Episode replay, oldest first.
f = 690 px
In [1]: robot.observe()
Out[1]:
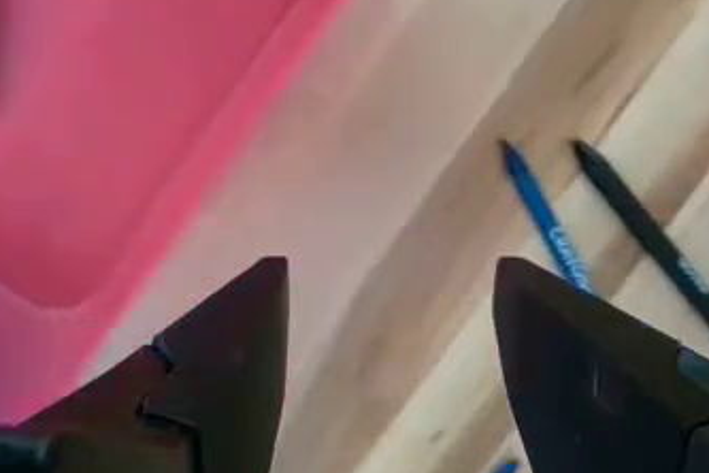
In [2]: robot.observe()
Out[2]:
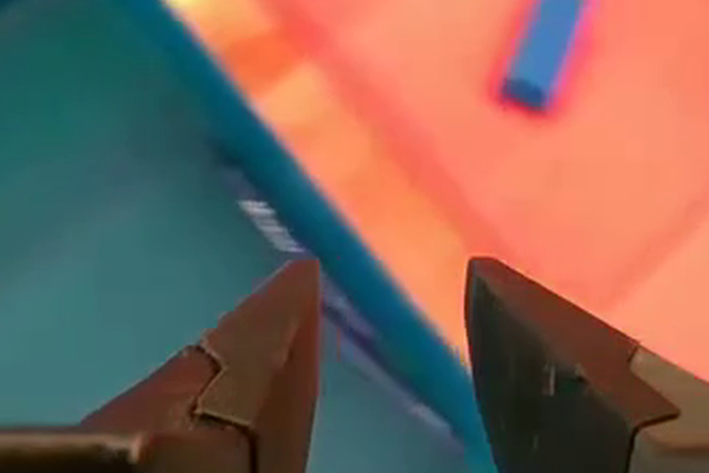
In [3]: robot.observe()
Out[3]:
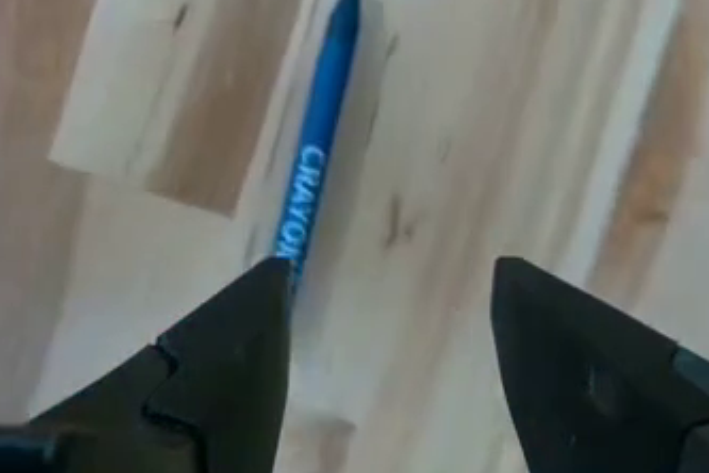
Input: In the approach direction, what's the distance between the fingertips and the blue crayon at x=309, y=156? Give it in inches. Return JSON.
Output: {"answer_in": 2.1}
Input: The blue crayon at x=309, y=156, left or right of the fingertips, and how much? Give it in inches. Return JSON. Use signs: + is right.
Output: {"right_in": -0.7}
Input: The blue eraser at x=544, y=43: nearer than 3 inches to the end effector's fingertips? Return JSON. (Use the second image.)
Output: {"answer": false}
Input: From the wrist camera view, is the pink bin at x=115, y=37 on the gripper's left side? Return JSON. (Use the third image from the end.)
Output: {"answer": true}
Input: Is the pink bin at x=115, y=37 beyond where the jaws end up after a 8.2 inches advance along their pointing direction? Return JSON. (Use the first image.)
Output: {"answer": false}
